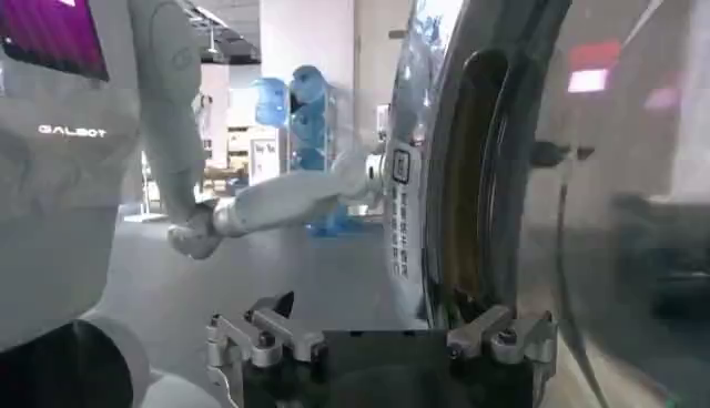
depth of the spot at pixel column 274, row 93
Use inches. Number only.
212.2
